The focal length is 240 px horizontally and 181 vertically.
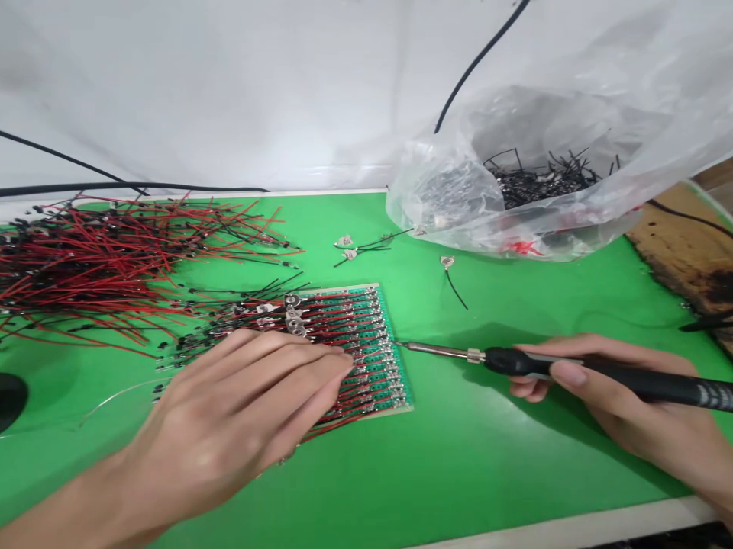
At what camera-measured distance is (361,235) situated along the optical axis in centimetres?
24.6

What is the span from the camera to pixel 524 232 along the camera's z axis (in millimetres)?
206

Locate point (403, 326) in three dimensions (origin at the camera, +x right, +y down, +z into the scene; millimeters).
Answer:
(32, 60, 210)

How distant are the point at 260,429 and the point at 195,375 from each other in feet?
0.162

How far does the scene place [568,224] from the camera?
0.188 meters

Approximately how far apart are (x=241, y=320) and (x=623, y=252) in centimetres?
38.6

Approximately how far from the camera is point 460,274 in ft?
0.781

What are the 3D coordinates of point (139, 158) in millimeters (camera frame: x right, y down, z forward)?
(-219, -149, 230)

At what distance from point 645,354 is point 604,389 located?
55 mm

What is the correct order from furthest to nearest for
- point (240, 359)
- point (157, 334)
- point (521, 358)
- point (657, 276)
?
1. point (657, 276)
2. point (157, 334)
3. point (521, 358)
4. point (240, 359)

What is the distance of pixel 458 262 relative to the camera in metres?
0.244

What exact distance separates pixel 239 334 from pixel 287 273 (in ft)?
0.285

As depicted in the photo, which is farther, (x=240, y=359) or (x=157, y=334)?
(x=157, y=334)

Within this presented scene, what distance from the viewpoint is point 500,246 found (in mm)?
217

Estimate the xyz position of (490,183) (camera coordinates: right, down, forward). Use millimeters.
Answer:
(105, -102, 210)

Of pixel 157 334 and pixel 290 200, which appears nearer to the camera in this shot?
pixel 157 334

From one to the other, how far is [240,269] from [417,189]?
181 mm

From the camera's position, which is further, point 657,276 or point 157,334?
point 657,276

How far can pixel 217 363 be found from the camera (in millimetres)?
126

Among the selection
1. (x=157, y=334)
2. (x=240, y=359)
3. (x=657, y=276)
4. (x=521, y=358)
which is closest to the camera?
(x=240, y=359)

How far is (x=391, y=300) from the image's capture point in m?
0.221

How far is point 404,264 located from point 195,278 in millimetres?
191

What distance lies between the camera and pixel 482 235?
21.3cm
